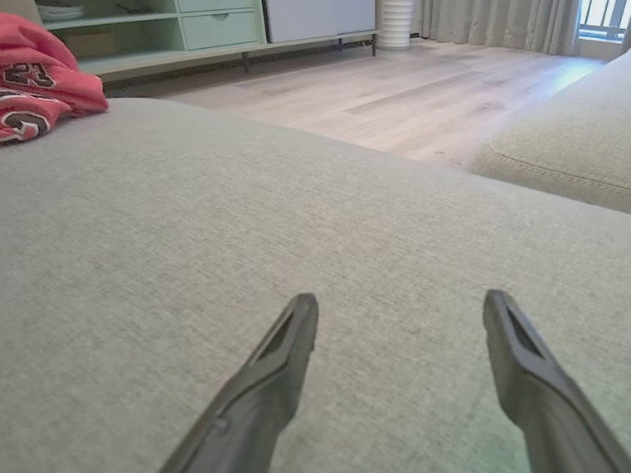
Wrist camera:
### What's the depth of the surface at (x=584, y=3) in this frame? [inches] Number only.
110.6

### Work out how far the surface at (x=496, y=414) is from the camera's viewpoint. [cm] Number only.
10.0

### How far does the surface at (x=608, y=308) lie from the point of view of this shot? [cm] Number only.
13.1

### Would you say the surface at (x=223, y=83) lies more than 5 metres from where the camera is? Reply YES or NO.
NO

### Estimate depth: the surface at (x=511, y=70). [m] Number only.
2.444

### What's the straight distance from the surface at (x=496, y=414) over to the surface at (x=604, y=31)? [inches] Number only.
148.1

